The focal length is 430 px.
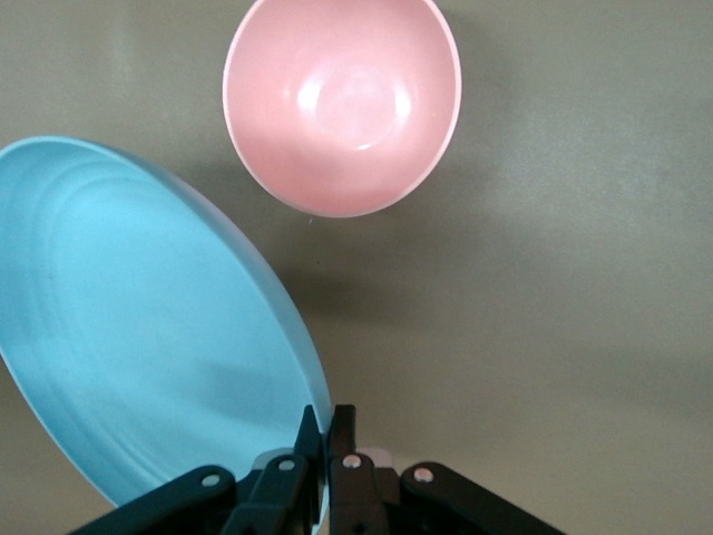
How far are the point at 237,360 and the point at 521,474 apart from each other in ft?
0.825

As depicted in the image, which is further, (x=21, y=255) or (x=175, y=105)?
(x=175, y=105)

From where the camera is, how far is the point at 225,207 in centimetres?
32.2

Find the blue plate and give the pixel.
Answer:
[145,334]

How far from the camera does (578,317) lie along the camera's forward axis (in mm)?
289

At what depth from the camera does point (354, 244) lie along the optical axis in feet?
1.015

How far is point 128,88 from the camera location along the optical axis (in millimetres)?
316

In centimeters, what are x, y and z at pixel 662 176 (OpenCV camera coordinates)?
(18.5, -5.7, 26.1)

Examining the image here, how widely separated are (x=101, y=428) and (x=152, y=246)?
10.7 centimetres

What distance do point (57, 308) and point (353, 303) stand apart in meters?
0.183

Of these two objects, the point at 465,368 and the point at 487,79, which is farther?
the point at 465,368

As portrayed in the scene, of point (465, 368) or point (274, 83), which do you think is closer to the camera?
point (274, 83)

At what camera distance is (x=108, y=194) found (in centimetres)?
15.6

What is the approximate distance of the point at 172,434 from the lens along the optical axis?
0.674 ft

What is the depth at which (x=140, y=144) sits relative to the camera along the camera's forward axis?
323mm

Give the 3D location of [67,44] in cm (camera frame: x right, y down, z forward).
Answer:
(-21.7, -16.8, 31.8)

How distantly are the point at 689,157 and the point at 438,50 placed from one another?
166mm

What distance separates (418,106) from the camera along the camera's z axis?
10.26 inches
